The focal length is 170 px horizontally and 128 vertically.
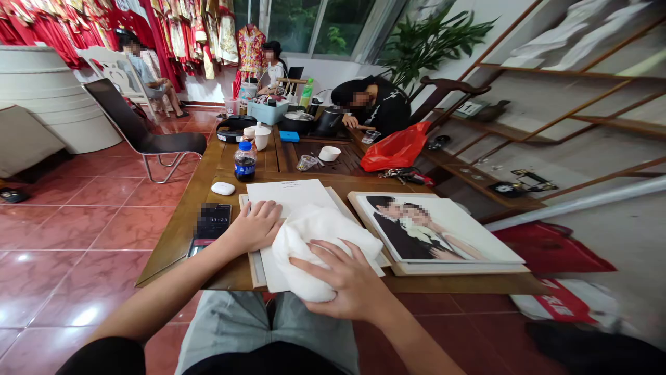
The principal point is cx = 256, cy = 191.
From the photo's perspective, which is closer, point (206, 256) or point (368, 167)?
point (206, 256)

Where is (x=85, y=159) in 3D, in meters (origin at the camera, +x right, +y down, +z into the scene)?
(-1.902, -0.470, 1.847)

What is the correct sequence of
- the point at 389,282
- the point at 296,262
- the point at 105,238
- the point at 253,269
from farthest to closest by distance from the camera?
the point at 105,238 > the point at 389,282 > the point at 253,269 > the point at 296,262

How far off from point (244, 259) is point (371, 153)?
0.689 m

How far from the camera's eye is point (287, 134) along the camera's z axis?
2.773 feet

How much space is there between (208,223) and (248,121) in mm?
705

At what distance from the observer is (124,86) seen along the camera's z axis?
6.495 ft

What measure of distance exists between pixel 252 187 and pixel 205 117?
387.7cm

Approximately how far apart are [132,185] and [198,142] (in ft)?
2.613

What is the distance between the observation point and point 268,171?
1.861ft

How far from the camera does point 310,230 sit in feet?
1.032

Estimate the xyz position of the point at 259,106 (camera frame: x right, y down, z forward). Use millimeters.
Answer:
(14, -577, 852)

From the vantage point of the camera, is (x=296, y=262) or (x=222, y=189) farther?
(x=222, y=189)

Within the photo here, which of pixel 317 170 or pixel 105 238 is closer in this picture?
pixel 317 170

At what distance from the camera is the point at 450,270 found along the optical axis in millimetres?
324

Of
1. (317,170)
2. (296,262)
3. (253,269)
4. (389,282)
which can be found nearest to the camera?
(296,262)

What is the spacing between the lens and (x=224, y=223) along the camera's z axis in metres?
0.385

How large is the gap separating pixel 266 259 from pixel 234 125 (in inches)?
31.93

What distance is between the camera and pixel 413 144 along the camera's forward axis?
0.587m

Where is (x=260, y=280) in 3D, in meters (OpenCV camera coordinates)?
(0.005, 0.199, 0.281)

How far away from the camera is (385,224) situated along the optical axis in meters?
0.372

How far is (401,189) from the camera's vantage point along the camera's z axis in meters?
0.559

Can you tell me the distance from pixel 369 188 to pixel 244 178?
1.366ft
